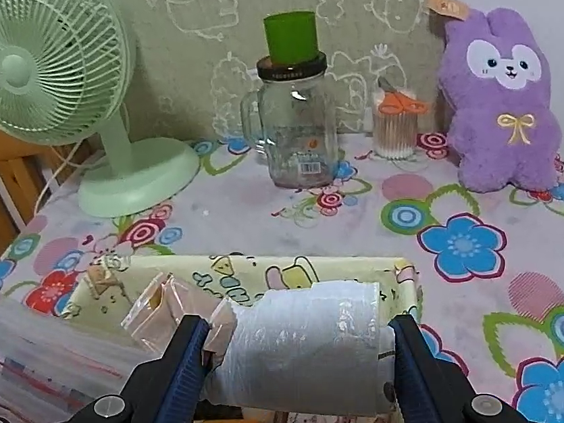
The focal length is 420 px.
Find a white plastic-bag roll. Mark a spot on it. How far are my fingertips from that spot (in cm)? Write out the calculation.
Where the fingertips would meet: pixel (300, 335), depth ≈ 12.9 cm
White plastic-bag roll: pixel (306, 350), depth ≈ 10.3 cm
Forward = object depth - fingertip depth = 10.3 - 12.9 = -2.6 cm
Right of the fingertips ≈ 0.1 cm
Down from the fingertips ≈ -0.3 cm
Distance = √(forward² + right² + down²) = √((-2.6)² + 0.1² + (-0.3)²) = 2.6 cm
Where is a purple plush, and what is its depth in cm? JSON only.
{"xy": [504, 134], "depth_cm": 38.8}
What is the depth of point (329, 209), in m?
0.428
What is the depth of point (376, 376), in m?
0.098
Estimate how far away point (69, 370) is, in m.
0.112
